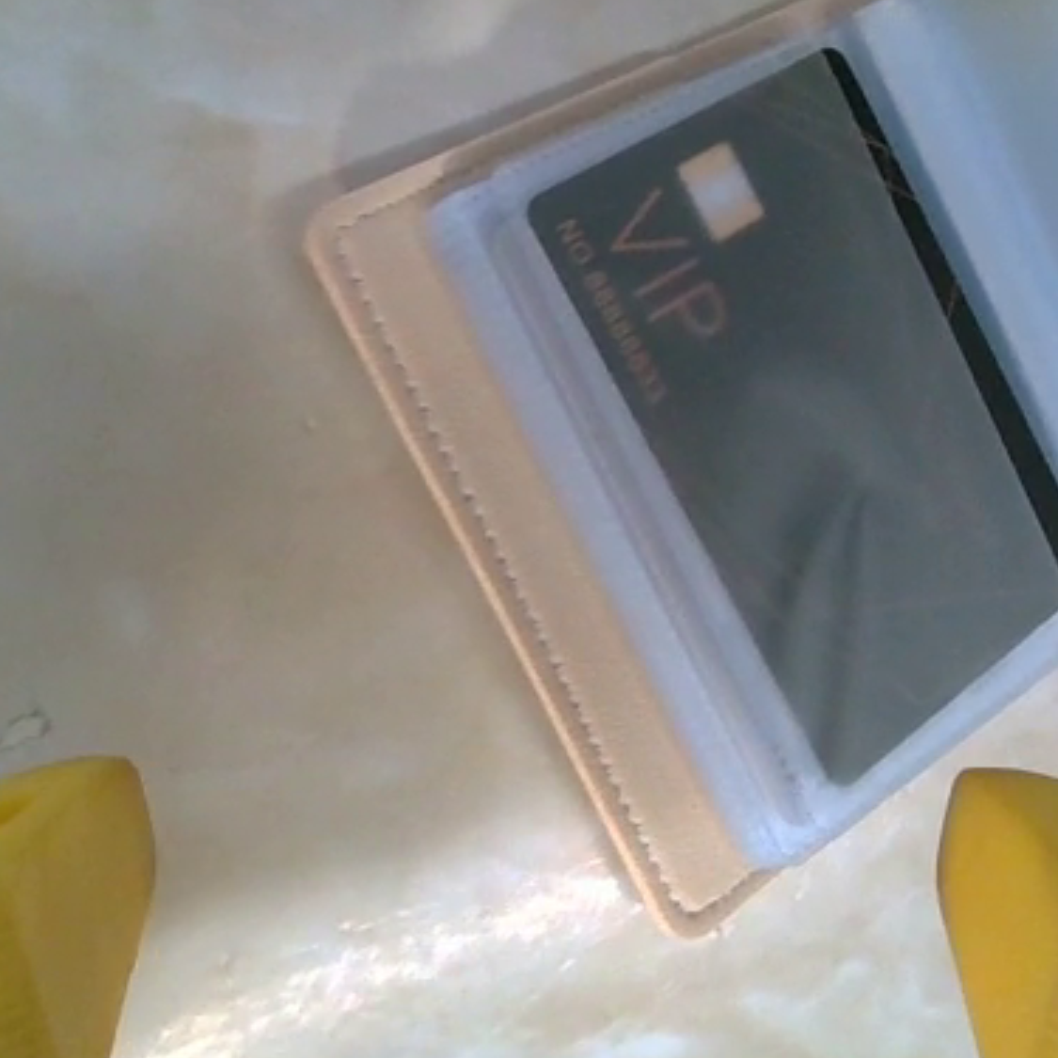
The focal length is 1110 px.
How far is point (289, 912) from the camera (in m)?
0.13
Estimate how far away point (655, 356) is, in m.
0.14
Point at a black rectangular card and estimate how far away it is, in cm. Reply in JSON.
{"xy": [754, 272], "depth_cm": 14.6}
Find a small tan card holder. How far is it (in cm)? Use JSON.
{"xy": [376, 258], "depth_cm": 14.2}
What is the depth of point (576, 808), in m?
0.15
